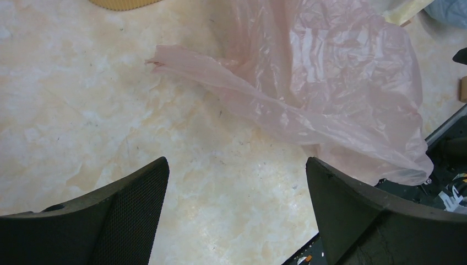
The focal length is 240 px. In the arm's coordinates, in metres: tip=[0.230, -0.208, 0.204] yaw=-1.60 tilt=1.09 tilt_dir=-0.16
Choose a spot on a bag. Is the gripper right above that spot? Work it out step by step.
Bag: pixel (315, 74)
Where the gripper would land: (202, 172)
Offset right in the image: about 0.084 m
Offset up in the image: about 0.086 m
Image right, in the arm's axes = (cos(yaw), sin(yaw)) = (cos(-1.60), sin(-1.60)) = (-0.029, -1.000)
Image up, in the arm's axes = (-sin(yaw), cos(yaw)) = (1.000, -0.029)
Move = offset right * image right + offset up * image up = 0.084 * (-0.029, -1.000) + 0.086 * (1.000, -0.029) = (0.084, -0.086) m
Goal = tip + move = (0.230, -0.208) + (0.084, -0.086) = (0.314, -0.294) m
Length of the move = sqrt(0.084^2 + (-0.086)^2) = 0.120 m
Lined up (within 0.02 m)? 0.120 >= 0.02, so no
